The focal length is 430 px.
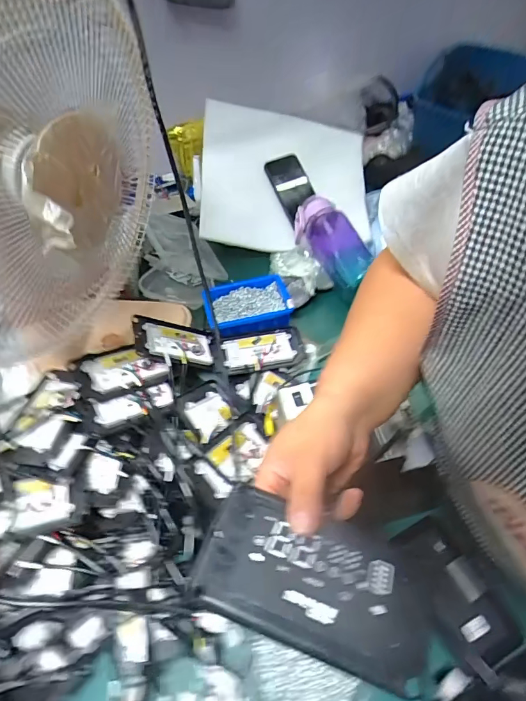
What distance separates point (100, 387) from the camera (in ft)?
2.049

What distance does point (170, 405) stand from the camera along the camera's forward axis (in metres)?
0.642

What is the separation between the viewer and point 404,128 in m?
1.096

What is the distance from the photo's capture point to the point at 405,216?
1.171ft

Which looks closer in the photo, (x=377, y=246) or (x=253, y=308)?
(x=253, y=308)

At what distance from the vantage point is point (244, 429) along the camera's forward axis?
64.0 centimetres

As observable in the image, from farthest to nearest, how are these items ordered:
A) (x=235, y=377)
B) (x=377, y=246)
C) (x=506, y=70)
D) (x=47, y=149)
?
(x=506, y=70) > (x=377, y=246) > (x=235, y=377) > (x=47, y=149)

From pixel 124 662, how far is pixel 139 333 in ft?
1.406

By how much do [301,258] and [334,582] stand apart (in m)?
0.630

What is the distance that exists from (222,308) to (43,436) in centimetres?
36.2

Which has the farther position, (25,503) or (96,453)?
(96,453)

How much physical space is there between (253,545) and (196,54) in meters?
0.928

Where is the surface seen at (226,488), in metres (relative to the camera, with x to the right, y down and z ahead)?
(-0.047, 0.181, 0.566)

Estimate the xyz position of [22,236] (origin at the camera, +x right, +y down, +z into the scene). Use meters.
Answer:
(-0.263, -0.125, 0.477)

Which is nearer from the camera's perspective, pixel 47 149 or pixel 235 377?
pixel 47 149

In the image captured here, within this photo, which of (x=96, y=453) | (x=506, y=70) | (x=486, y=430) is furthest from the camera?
(x=506, y=70)

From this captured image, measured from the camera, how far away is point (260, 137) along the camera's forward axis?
90.6 cm

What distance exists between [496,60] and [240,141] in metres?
0.755

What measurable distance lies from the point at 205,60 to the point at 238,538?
36.60 inches

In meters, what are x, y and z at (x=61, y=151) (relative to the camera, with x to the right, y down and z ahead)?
(-0.186, -0.184, 0.401)

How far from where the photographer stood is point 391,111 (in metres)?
1.111

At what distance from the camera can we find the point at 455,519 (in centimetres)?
58.7

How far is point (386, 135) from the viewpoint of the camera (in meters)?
1.089
